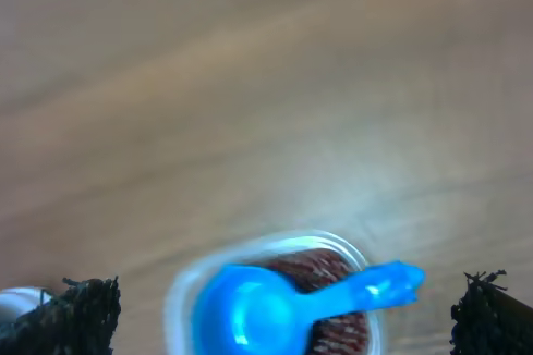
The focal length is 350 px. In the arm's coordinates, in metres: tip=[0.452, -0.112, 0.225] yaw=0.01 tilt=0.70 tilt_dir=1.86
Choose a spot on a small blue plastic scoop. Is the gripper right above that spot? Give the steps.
Small blue plastic scoop: at (255, 317)
Going straight down, the gripper lands at: (345, 272)
Error right in the image: about -0.067 m
Error up in the image: about -0.033 m
Image right, in the arm's axes = (cos(yaw), sin(yaw)) = (cos(0.01), sin(0.01)) = (1.000, 0.010)
Image up, in the arm's axes = (-sin(yaw), cos(yaw)) = (-0.010, 1.000)
Move = error right * image right + error up * image up = -0.067 * (1.000, 0.010) + (-0.033) * (-0.010, 1.000) = (-0.067, -0.034) m
Target = tip + move = (0.452, -0.112) + (-0.067, -0.034) = (0.385, -0.146) m
Length of the move = sqrt((-0.067)^2 + (-0.034)^2) = 0.075 m
Lined up (within 0.02 m)? 0.075 >= 0.02, so no
